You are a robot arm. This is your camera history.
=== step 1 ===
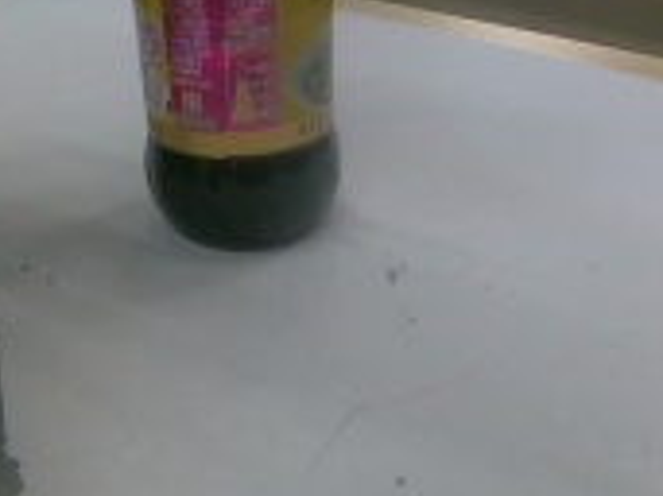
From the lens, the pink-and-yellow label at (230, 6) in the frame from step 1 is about 233mm away.
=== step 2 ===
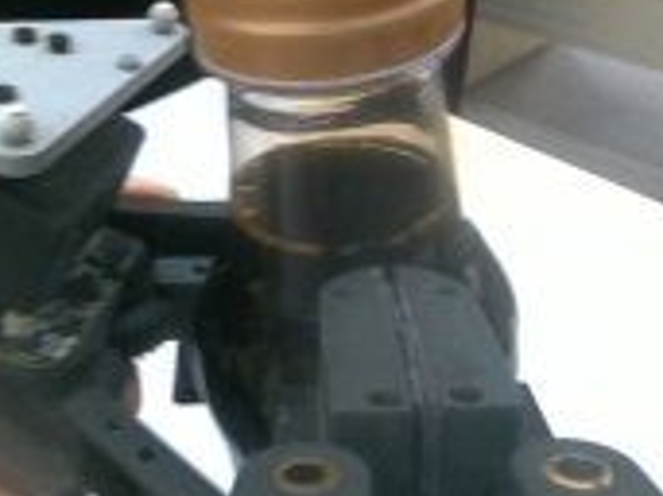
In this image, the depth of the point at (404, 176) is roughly 121mm.
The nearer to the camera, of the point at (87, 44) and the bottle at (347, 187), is the bottle at (347, 187).
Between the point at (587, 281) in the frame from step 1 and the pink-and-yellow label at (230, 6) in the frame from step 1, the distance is 136mm.
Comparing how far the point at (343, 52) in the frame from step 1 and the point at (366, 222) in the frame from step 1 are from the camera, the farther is the point at (343, 52) in the frame from step 1.
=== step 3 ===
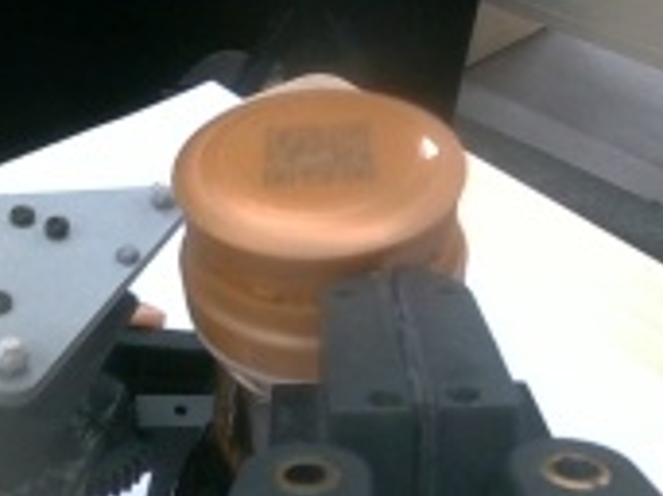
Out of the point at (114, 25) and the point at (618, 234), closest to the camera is the point at (114, 25).
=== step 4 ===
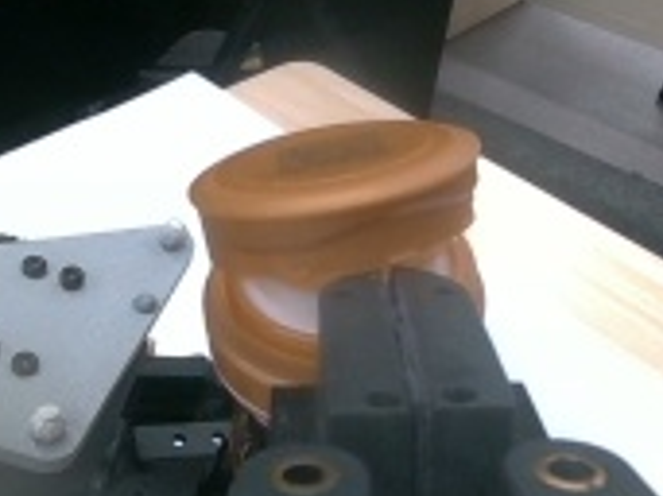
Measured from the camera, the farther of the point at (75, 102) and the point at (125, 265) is the point at (75, 102).
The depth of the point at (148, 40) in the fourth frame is 1564mm.
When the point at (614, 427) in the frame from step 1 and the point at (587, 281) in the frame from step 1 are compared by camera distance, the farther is the point at (587, 281) in the frame from step 1.
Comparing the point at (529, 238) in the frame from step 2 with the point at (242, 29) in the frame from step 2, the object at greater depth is the point at (529, 238) in the frame from step 2.
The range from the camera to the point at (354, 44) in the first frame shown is 470mm.
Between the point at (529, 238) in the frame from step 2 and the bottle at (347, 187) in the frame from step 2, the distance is 349mm.
